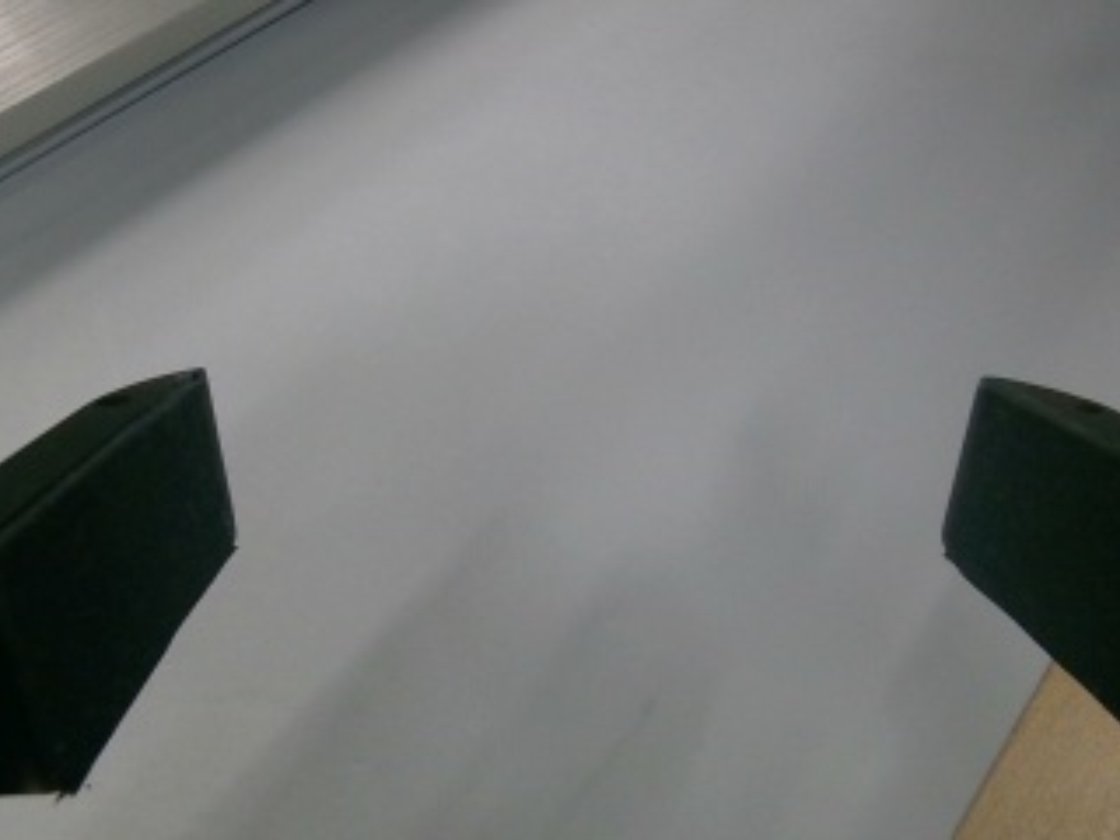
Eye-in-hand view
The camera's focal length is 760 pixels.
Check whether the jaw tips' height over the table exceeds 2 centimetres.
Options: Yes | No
Yes
